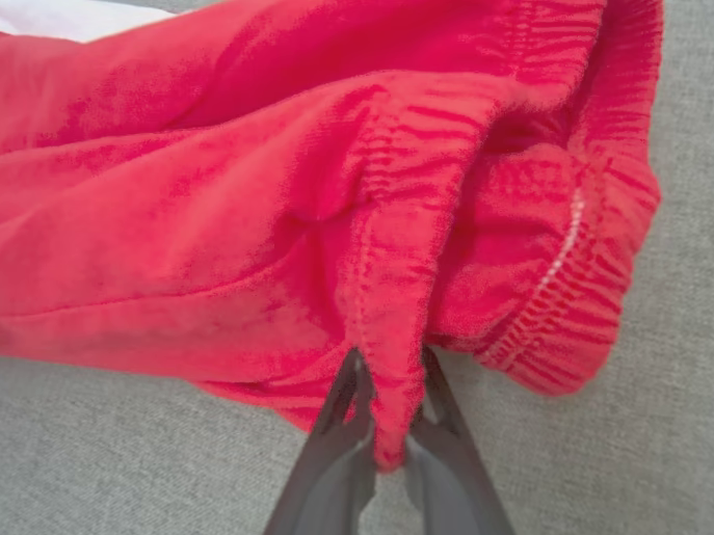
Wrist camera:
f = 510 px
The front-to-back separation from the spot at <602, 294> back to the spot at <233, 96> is 5.4 centimeters.
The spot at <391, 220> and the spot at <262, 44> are 6.9 centimeters apart.
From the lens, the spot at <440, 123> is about 8.4 centimeters away.
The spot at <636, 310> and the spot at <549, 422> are 3.1 centimeters apart.
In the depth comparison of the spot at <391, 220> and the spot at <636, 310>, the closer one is the spot at <391, 220>.
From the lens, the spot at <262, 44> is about 12.9 centimeters away.
